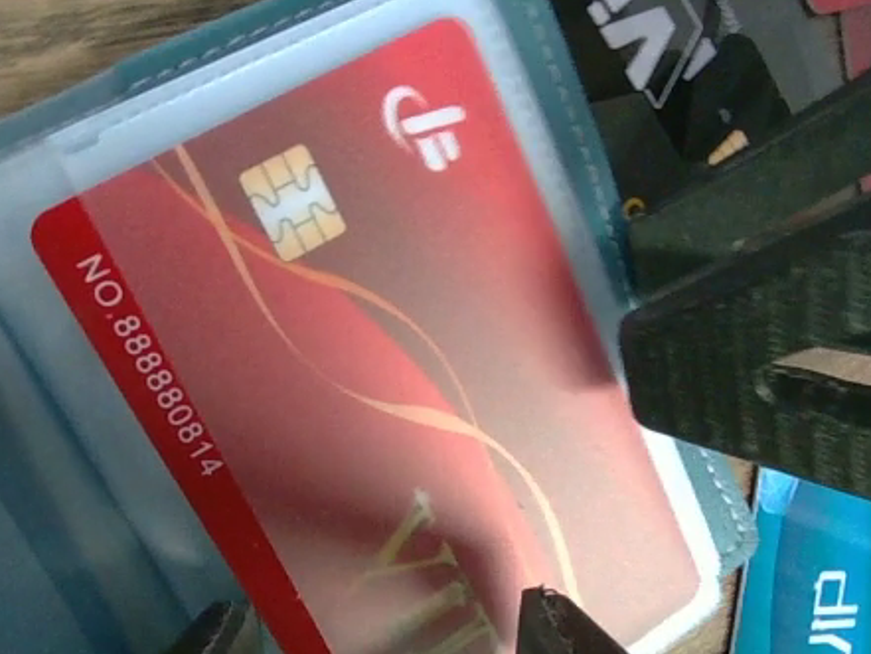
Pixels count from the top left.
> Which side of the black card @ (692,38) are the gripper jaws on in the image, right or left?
Left.
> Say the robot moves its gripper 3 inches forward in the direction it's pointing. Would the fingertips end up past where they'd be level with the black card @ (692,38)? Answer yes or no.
Yes.
